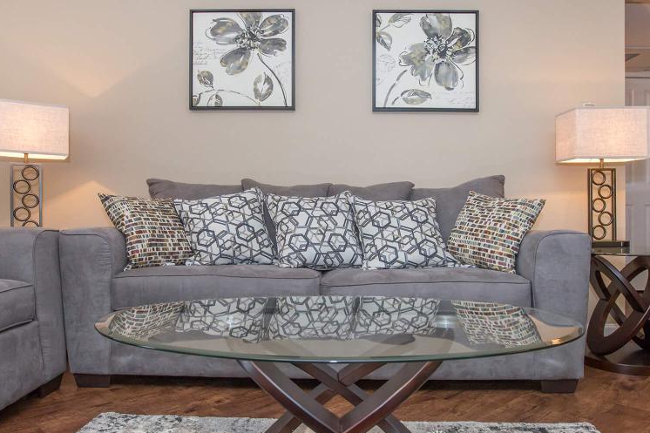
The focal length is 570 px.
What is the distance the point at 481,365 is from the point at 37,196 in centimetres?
263

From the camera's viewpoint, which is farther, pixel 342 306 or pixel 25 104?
pixel 25 104

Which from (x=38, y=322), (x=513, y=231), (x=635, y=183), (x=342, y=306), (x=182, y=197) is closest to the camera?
(x=342, y=306)

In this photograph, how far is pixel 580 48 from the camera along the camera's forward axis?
11.2 feet

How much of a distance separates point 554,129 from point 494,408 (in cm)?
195

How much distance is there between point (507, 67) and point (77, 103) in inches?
101

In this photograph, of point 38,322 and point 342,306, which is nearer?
point 342,306

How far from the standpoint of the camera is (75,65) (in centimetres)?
335

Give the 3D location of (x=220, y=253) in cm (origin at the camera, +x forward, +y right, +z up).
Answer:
(258, -48, -17)

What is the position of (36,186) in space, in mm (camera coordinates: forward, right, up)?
(3338, -1729, 176)

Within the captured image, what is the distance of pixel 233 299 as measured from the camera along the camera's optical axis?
178 centimetres

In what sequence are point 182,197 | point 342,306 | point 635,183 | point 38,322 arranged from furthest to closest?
point 635,183
point 182,197
point 38,322
point 342,306

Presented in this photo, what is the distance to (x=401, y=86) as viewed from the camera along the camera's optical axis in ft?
11.1

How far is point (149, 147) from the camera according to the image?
3.35 metres

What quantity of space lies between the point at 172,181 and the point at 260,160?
0.53m

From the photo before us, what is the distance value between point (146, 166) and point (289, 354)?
256cm

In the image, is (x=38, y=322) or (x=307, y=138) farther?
(x=307, y=138)

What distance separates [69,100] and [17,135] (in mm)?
677

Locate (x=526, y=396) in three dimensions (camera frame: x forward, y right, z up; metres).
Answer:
(2.23, 0.79, -0.71)

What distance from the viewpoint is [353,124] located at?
3.38 m

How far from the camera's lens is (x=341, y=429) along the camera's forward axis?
4.01ft

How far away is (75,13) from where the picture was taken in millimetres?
3360

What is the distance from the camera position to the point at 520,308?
162 cm
